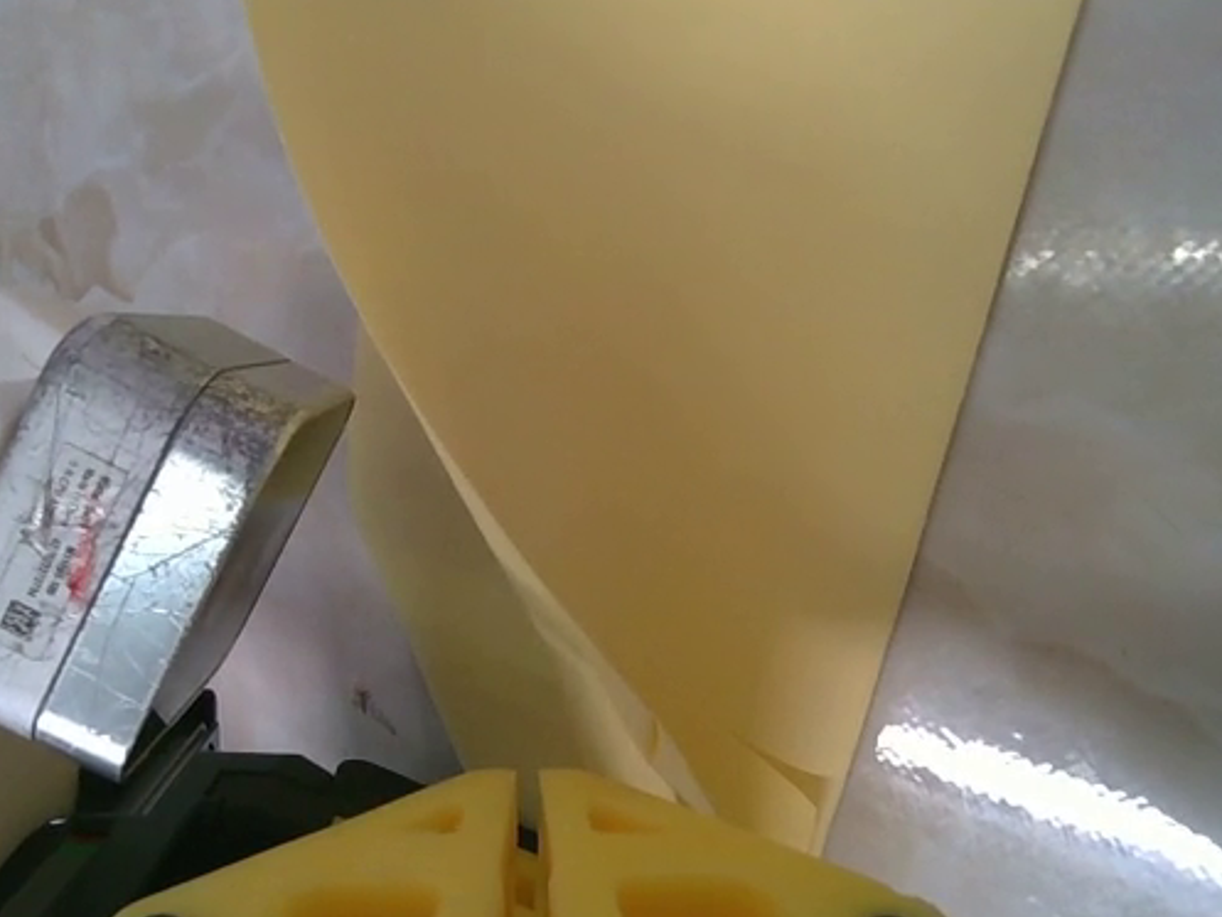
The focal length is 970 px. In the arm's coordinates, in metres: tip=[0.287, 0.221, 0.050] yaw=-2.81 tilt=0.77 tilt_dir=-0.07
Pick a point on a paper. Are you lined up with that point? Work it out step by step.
Paper: at (662, 163)
Spot straight below the gripper: (749, 679)
Offset right in the picture ≈ -0.012 m
Offset up in the picture ≈ 0.066 m
Picture right, in the arm's axes = (cos(yaw), sin(yaw)) = (cos(-2.81), sin(-2.81)) = (-0.946, -0.326)
Picture up, in the arm's axes = (-sin(yaw), cos(yaw)) = (0.326, -0.946)
Move = offset right · picture right + offset up · picture up = -0.012 · (-0.946, -0.326) + 0.066 · (0.326, -0.946) = (0.033, -0.059) m
New position = tip + move = (0.287, 0.221) + (0.033, -0.059) = (0.320, 0.162) m
Distance to move = √(0.033² + (-0.059)²) = 0.068 m
Lined up (within 0.02 m)? 0.068 ≥ 0.02, so no
